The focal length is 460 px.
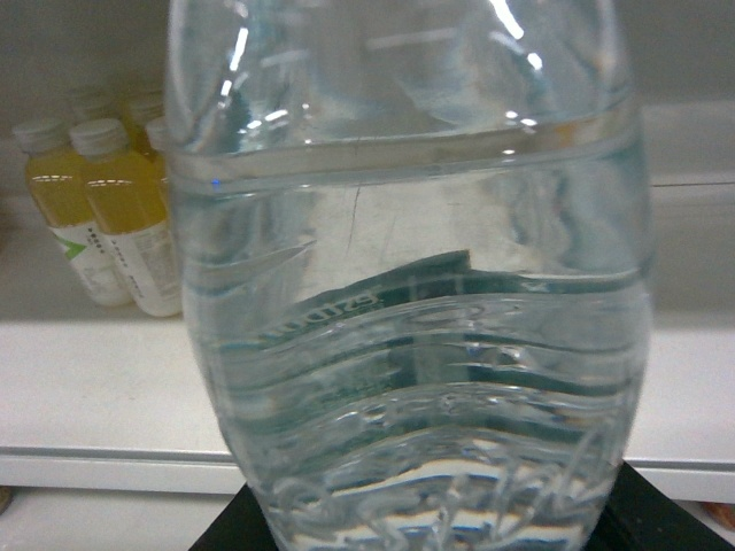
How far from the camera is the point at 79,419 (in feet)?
1.206

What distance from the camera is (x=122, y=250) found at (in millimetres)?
407

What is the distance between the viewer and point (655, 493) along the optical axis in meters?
0.074

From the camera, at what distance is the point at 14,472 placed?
35.0 centimetres

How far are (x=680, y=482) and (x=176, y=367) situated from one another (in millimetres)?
395

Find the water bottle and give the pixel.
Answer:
(408, 288)

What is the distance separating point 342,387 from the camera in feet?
0.280

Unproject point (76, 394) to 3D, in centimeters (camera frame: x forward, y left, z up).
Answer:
(39.0, 25.8, -9.3)

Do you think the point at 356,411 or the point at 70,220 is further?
the point at 70,220

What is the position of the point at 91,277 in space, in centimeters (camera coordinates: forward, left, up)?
(44.4, 27.9, 0.9)

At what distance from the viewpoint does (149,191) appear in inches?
15.17

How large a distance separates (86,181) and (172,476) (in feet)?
0.829

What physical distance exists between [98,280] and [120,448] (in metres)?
0.182

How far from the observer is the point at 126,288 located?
457 millimetres

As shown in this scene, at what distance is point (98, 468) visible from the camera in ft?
1.129

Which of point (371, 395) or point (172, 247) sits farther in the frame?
point (172, 247)

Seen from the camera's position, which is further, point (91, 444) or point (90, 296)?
point (90, 296)

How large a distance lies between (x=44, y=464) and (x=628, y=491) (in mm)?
415
